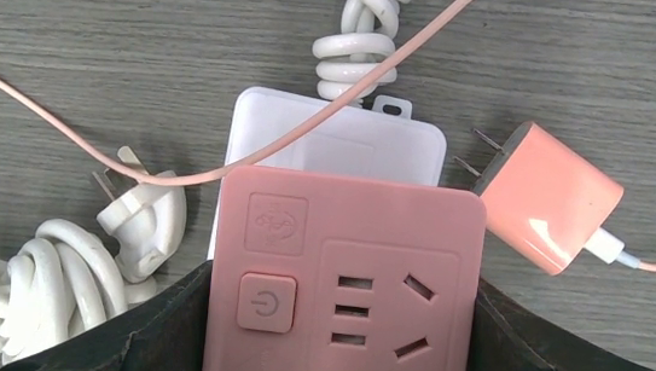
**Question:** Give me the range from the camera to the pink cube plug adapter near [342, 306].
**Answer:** I'd estimate 11.3 cm.

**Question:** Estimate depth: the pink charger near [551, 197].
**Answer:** That's 18.7 cm.

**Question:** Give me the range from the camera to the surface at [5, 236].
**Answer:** Estimated at 24.0 cm.

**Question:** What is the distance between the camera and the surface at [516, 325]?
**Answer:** 9.5 cm, roughly.

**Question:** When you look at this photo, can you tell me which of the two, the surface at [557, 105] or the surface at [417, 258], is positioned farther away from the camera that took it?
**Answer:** Probably the surface at [557, 105].

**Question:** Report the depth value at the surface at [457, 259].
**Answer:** It's roughly 11.1 cm from the lens.

